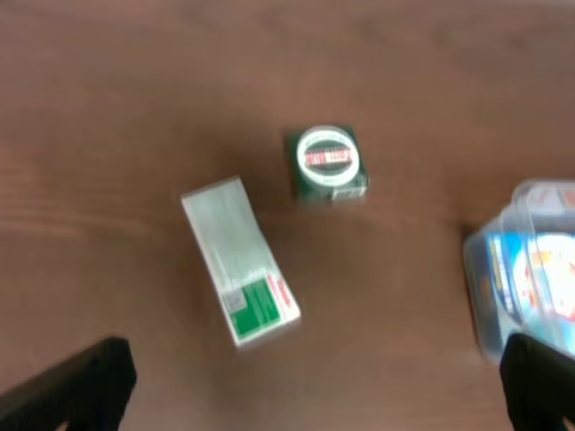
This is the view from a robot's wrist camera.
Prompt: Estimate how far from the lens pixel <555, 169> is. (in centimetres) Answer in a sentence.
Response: Pixel <555, 169> is at a depth of 40.0 cm.

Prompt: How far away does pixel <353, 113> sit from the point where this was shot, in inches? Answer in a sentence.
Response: From the lens, pixel <353, 113> is about 15.5 in away.

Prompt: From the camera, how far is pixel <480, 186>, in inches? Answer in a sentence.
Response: Pixel <480, 186> has a depth from the camera of 15.0 in.

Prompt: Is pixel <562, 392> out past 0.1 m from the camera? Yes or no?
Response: no

